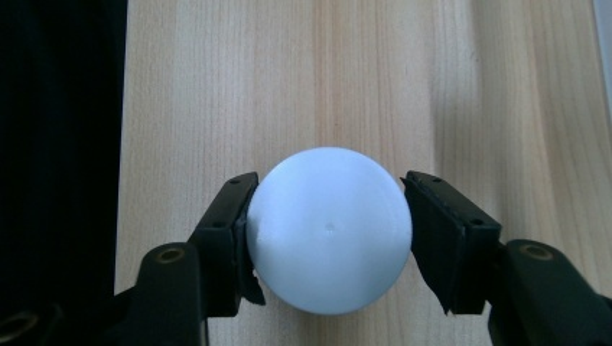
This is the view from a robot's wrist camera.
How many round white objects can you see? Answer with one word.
One
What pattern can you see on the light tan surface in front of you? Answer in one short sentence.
It has wood grain lines running up and down the view.
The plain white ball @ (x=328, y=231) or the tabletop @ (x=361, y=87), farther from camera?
tabletop
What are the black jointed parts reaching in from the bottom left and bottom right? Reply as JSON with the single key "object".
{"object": "gripper fingers"}
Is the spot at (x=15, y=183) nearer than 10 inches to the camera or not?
Yes.
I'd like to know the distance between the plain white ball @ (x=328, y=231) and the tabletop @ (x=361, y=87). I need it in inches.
3.2
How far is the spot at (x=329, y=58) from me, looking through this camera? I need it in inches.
5.4
